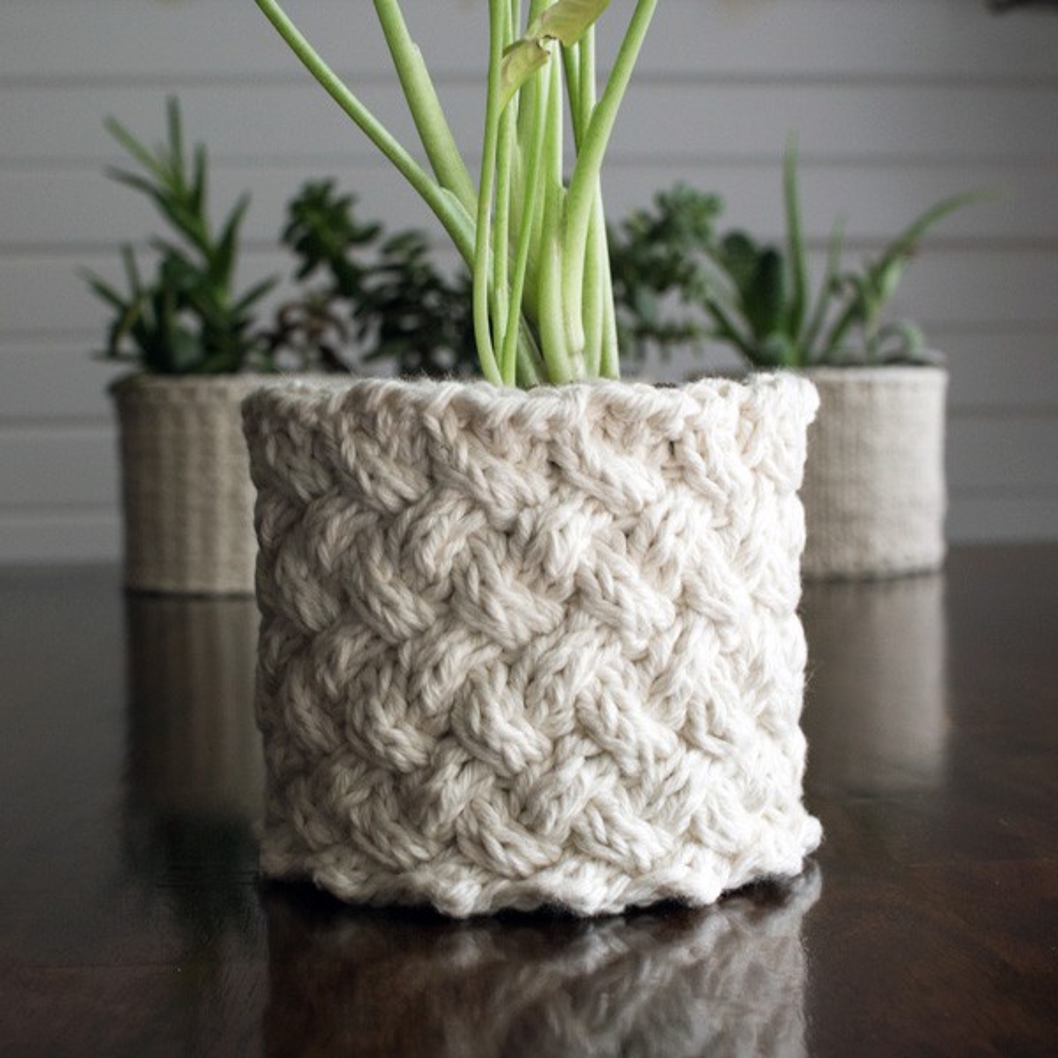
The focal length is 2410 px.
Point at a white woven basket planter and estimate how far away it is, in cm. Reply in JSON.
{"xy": [529, 640], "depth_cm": 49.1}
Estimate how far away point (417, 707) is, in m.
0.494
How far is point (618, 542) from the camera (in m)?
0.494
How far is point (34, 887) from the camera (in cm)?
52.2
